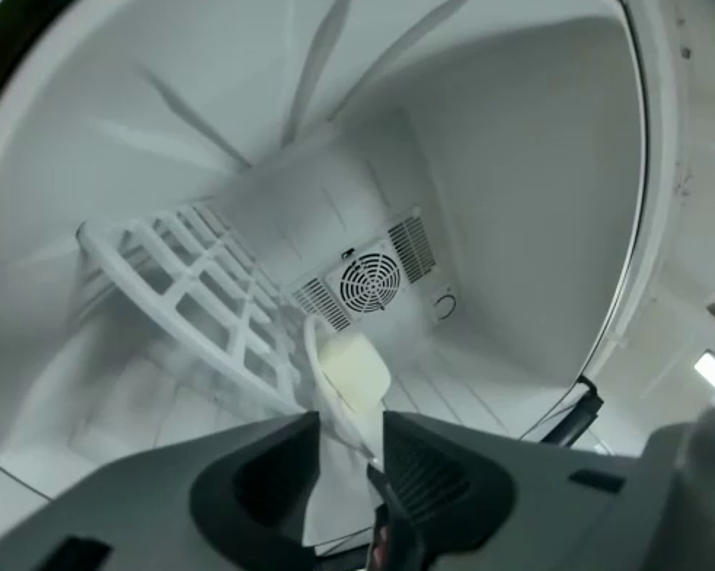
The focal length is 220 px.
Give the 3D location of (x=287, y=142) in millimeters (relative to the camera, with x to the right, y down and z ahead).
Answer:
(-55, -115, 157)

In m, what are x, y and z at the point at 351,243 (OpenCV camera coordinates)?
(-0.007, -0.048, 0.250)

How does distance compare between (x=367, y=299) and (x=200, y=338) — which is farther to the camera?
(x=367, y=299)

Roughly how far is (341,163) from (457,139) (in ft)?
0.377

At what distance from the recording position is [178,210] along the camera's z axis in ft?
0.348

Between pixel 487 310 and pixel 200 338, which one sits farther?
pixel 487 310

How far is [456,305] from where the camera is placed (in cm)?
35.3

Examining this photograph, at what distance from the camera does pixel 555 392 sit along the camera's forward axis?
0.211 meters

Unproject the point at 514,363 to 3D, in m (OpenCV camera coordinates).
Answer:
(0.230, 0.110, 0.267)

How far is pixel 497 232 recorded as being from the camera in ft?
0.689

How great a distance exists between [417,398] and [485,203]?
27.8 centimetres

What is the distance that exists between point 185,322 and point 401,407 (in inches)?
12.56

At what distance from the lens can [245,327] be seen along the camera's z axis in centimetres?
10.2

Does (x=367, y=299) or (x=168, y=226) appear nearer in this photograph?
(x=168, y=226)

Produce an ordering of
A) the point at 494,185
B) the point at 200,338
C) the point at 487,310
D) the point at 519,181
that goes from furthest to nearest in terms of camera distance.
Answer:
the point at 487,310
the point at 494,185
the point at 519,181
the point at 200,338

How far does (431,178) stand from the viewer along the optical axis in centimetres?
24.6

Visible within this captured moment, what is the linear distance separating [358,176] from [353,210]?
0.118 feet

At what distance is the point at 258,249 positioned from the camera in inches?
8.53

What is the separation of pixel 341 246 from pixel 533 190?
19.3cm

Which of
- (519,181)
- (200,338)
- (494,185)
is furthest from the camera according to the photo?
(494,185)

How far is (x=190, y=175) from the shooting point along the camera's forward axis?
0.083 metres

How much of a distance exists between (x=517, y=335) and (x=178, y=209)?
377 millimetres

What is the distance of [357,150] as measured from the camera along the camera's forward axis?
0.686 feet
